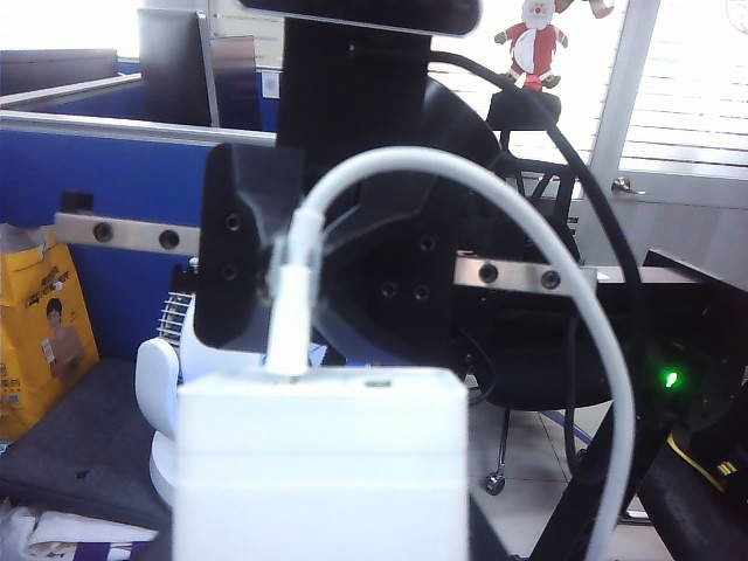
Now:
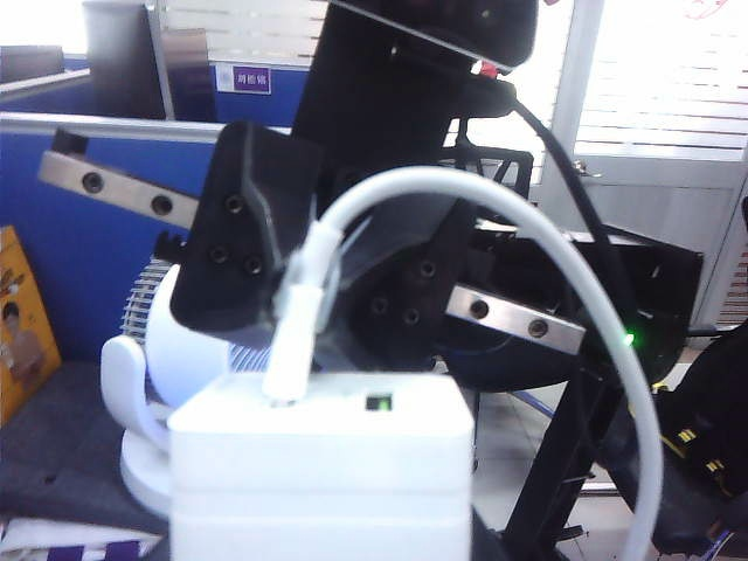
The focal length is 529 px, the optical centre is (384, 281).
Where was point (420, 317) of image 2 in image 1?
moved
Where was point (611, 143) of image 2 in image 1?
[657, 159]
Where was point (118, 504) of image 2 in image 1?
[145, 504]
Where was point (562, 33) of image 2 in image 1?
[611, 46]
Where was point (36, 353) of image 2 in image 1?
[76, 349]
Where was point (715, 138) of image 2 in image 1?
out of view
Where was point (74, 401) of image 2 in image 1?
[109, 397]
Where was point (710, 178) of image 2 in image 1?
out of view
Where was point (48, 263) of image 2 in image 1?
[92, 261]
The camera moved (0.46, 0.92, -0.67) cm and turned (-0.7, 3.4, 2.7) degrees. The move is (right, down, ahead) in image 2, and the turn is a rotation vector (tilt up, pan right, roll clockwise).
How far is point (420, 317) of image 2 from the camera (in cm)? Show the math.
Same point in image 1: it moved, so can't triangulate
Depth ≈ 15.6 cm
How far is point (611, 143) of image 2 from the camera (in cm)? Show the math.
Same point in image 1: (657, 159)
Lens distortion: small
Corrected for the turn = (657, 159) rotated by (0.7, -3.4, -2.7) degrees = (613, 144)
Shift in x = 613 - 611 = 2 px, too small to triangulate
Depth ≈ 201.5 cm
